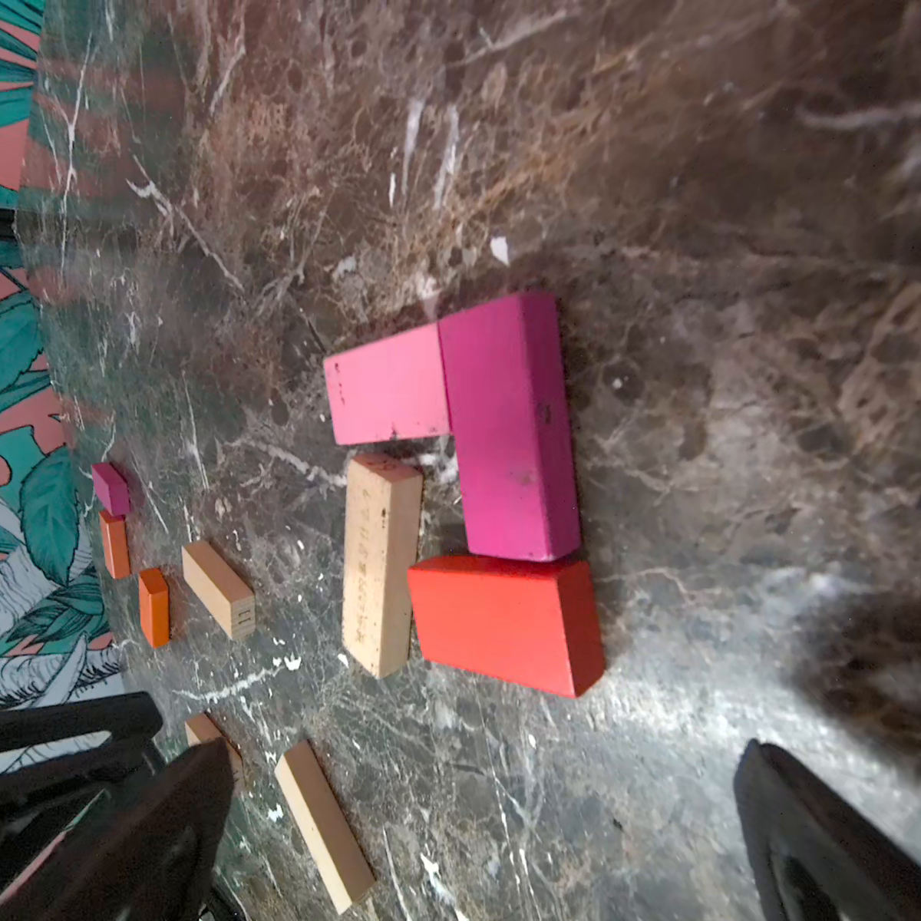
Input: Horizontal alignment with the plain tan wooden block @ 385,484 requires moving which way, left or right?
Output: left
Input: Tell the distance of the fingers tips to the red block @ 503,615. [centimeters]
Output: It's 4.7cm.
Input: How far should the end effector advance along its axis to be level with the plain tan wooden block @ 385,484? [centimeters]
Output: It's 8.6cm.
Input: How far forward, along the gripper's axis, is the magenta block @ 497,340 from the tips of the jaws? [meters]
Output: Something like 0.062m.
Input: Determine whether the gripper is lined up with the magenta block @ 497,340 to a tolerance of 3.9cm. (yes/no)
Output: no
